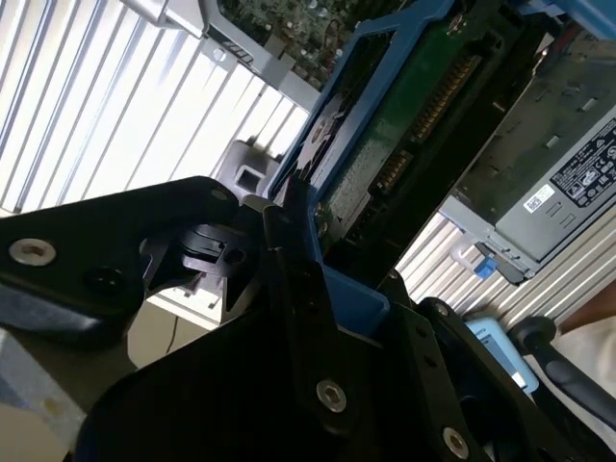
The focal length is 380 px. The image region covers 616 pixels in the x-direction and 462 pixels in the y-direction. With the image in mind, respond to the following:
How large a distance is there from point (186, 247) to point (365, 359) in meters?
0.057

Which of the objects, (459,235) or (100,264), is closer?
(100,264)

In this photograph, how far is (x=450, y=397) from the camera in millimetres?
81

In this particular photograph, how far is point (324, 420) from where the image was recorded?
61 mm

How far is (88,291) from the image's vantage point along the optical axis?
0.067 metres

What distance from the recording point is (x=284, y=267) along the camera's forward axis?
93 millimetres

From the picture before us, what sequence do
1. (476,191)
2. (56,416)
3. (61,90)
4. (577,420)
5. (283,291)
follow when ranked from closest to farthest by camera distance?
(56,416)
(283,291)
(476,191)
(61,90)
(577,420)

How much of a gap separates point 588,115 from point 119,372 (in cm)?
38.2

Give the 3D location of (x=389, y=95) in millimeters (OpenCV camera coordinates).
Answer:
(28, -45, 128)

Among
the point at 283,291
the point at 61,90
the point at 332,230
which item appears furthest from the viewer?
the point at 61,90

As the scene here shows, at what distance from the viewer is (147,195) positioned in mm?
96

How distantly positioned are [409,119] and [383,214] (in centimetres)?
2.9

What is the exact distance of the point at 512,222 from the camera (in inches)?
13.34

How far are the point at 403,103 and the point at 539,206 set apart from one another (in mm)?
276

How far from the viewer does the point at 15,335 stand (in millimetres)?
63

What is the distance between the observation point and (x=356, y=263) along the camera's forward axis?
12.3 cm

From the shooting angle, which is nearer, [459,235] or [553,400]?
[459,235]

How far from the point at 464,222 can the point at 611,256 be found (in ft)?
1.301

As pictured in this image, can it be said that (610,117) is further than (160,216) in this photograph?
Yes

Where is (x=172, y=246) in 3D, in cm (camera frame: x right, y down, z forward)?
(-3.7, 0.5, 10.4)

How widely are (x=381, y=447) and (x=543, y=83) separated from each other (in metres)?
0.427

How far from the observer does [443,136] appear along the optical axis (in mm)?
110

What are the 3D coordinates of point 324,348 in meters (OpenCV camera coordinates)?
(0.004, 0.024, 0.075)
